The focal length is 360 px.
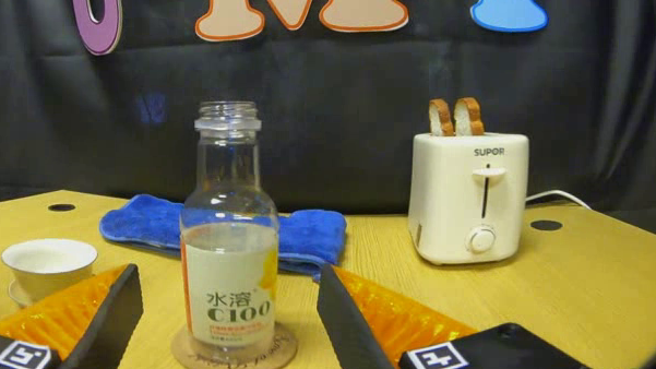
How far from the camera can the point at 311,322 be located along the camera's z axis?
0.295 metres

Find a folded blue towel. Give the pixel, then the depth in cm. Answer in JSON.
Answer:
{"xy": [160, 225], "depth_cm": 41.4}

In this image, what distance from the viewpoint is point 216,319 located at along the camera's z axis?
20.4 cm

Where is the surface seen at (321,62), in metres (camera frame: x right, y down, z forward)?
(-0.005, -0.223, 0.537)

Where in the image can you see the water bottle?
[228, 245]

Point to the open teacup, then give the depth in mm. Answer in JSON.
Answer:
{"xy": [50, 263], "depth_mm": 212}

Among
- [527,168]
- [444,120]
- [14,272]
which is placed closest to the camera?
[14,272]

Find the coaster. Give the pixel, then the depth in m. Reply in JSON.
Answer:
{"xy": [283, 354], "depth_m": 0.240}

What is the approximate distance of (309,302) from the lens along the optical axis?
0.332m

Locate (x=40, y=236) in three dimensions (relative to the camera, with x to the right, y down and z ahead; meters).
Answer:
(-0.405, 0.112, 0.378)

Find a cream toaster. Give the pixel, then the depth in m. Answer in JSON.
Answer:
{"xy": [469, 198], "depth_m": 0.368}

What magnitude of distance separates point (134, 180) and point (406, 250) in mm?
534

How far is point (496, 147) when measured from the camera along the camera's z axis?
349 mm

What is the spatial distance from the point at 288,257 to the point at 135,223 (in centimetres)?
21.5

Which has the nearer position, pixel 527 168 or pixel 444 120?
pixel 527 168

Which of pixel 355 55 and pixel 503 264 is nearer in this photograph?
pixel 503 264

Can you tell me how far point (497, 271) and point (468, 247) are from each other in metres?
0.059

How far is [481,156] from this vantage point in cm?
35.3

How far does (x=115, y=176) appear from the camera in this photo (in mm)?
626

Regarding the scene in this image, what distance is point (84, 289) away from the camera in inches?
4.22

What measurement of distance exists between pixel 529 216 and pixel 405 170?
262 mm

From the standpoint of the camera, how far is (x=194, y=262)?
7.59 inches
